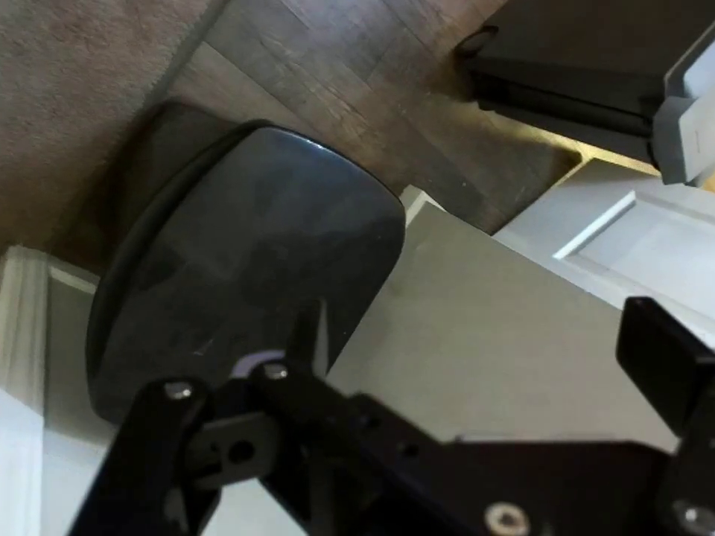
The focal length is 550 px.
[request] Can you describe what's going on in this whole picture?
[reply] A black gripper or mount fills the bottom of a tilted view of a room's floor and walls. Beyond it is a dark, glossy object with a rounded top, standing by a wall where brown carpet meets wood-look flooring. Another dark object with a light grey part is at the upper right, near a white panelled surface.
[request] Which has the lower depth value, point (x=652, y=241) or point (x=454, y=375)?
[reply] point (x=454, y=375)
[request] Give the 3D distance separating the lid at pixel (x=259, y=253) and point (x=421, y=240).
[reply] 594 mm
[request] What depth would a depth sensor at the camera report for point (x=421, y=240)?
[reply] 1113 mm
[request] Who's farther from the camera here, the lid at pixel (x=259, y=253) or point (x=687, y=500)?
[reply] the lid at pixel (x=259, y=253)
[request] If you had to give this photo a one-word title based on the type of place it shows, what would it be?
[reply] Indoors
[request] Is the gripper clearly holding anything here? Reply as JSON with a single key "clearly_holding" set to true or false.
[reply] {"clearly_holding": false}
